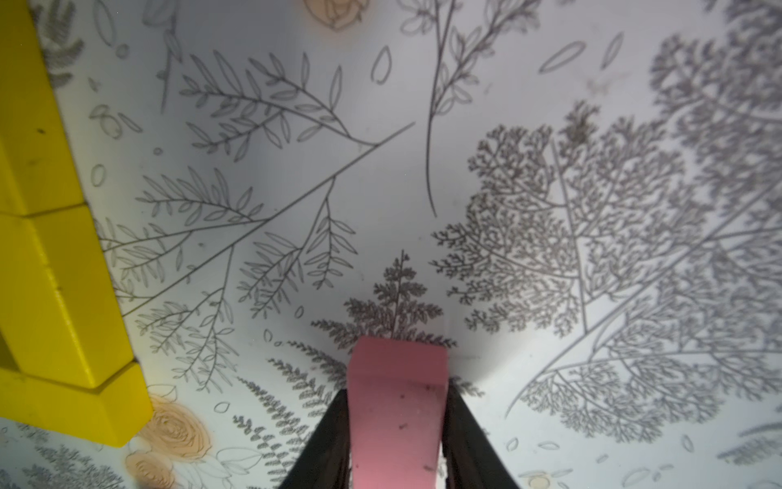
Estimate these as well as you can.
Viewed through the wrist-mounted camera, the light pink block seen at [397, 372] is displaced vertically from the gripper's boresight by 1.6 cm up.
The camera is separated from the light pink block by 8.7 cm.
